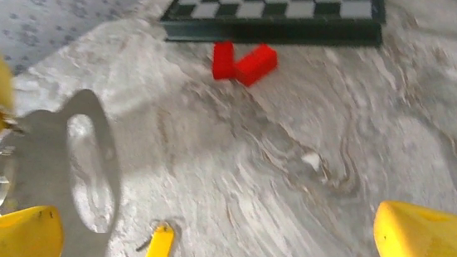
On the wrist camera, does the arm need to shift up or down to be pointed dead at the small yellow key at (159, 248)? down
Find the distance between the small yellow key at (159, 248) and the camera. about 33.4 centimetres
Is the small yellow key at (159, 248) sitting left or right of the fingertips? left
